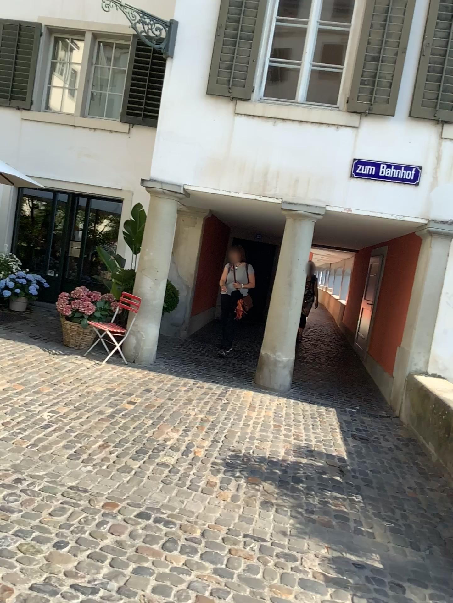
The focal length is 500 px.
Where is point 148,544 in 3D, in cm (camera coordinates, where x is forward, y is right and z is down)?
(250, -39, 122)

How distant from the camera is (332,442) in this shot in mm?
4562

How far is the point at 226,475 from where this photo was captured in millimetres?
3496

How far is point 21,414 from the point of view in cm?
390

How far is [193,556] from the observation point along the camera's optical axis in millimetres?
2467

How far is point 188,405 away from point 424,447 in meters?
2.31

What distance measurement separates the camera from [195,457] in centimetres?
372

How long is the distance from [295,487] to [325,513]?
13.3 inches

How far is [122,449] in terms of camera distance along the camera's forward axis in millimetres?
3574

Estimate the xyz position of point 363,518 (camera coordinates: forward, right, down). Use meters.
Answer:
(3.25, 0.88, 1.42)

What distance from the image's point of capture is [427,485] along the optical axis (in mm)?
4012

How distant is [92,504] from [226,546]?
772 mm

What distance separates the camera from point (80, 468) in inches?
124

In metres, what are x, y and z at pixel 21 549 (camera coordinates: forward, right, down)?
(2.28, -0.94, 1.13)

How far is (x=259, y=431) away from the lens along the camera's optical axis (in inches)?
179
